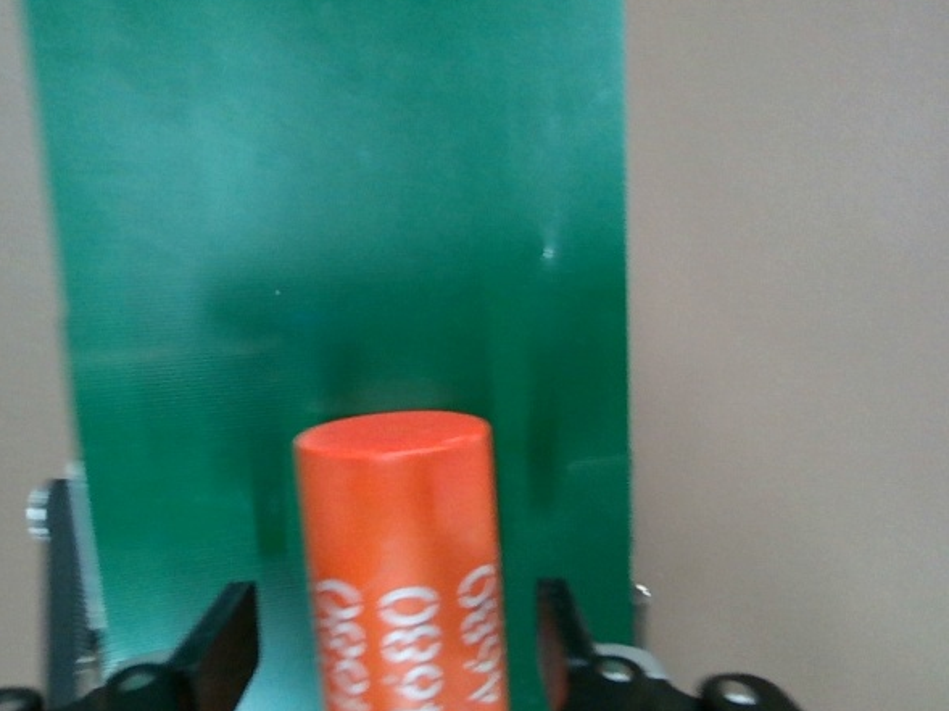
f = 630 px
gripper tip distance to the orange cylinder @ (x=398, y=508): 0.050 meters
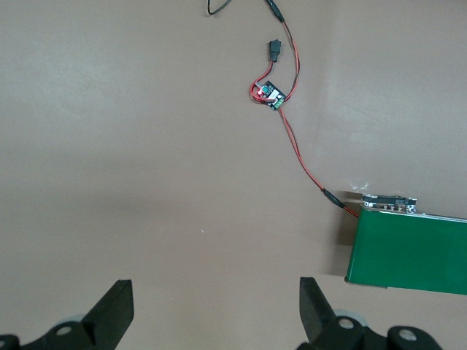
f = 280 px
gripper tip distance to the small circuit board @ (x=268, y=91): 0.446 meters
